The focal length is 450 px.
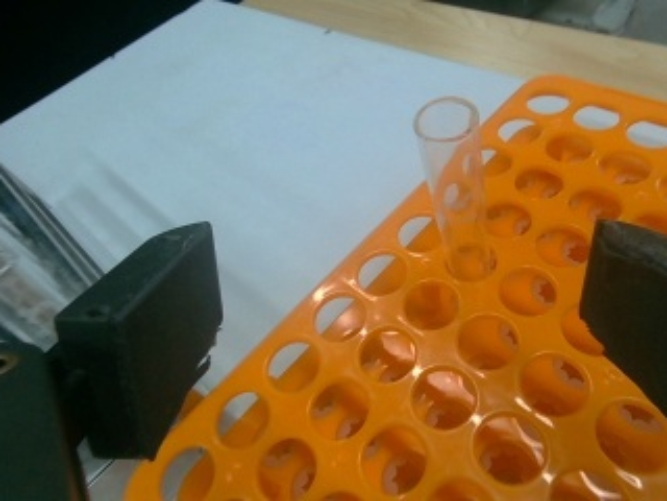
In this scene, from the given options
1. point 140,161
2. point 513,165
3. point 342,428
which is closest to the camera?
point 342,428

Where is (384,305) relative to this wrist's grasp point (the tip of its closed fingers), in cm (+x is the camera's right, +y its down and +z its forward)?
(0.0, 1.3, 4.4)

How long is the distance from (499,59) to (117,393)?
35.3cm

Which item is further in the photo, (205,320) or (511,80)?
(511,80)

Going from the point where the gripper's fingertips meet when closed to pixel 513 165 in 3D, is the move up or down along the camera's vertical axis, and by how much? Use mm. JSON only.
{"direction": "up", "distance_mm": 41}

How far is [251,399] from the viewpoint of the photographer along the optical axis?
153 millimetres

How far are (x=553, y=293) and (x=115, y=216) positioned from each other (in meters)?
0.273

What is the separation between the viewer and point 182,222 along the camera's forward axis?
28.7 cm

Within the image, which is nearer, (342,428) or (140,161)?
(342,428)

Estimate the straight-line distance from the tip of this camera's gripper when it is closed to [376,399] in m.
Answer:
0.046

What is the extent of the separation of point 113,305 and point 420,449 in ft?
0.306

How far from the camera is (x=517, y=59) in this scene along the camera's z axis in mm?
331

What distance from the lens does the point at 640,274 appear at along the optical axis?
0.239 feet

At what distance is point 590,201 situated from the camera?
158mm

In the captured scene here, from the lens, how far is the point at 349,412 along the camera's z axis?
0.457 feet

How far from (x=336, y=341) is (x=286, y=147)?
0.185 metres

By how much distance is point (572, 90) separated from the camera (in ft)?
0.638

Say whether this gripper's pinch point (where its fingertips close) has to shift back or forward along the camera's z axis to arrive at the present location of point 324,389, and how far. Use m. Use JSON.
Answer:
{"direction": "forward", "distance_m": 0.032}

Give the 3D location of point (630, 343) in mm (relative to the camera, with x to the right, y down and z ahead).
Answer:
(53, 17, 77)

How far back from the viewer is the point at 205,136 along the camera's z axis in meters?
0.339

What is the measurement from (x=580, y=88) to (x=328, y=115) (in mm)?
168

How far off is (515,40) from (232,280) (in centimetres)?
28.6

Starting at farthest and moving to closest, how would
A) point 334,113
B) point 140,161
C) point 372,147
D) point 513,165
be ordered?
point 140,161 → point 334,113 → point 372,147 → point 513,165

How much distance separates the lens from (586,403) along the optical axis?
0.391 feet

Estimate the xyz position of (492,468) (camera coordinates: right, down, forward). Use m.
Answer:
(0.043, 0.059, 0.119)

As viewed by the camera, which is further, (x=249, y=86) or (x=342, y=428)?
(x=249, y=86)

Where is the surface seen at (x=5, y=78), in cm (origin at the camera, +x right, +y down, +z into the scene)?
(-38.3, -20.2, 55.9)
